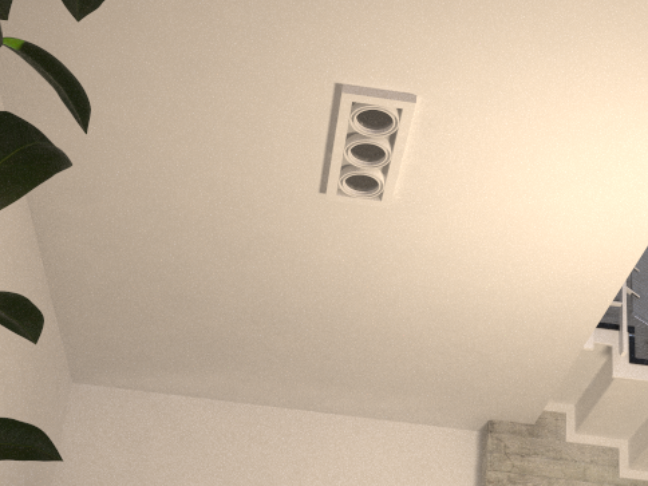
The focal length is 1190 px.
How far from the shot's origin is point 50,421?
19.2 feet

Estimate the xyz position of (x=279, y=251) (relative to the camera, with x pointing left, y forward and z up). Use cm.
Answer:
(19, 504, -4)

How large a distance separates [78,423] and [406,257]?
2270mm

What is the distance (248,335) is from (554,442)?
5.90ft

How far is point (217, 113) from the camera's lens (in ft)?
14.1

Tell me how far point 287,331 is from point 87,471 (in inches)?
54.9

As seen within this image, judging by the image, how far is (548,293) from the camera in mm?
5123

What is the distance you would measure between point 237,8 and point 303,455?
3.07 metres

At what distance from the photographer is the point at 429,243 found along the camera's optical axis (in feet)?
16.0

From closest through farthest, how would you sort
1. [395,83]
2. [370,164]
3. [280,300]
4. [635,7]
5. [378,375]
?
[635,7]
[395,83]
[370,164]
[280,300]
[378,375]

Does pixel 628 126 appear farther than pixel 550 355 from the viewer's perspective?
No

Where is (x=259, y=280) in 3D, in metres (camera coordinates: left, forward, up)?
(0.29, 5.27, -0.17)

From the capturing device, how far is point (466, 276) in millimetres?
5066

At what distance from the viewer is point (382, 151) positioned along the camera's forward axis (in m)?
4.36

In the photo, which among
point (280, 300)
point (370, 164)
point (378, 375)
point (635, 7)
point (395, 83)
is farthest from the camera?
point (378, 375)

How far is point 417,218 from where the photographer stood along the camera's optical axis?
4735 millimetres

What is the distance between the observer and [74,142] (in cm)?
453

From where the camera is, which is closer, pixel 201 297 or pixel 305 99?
pixel 305 99

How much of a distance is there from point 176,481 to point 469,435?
5.29ft

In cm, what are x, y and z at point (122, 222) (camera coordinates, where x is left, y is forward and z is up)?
(83, 497, 8)

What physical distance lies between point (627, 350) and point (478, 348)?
70 centimetres

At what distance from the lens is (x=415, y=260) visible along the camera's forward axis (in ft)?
16.4

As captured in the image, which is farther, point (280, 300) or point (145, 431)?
point (145, 431)
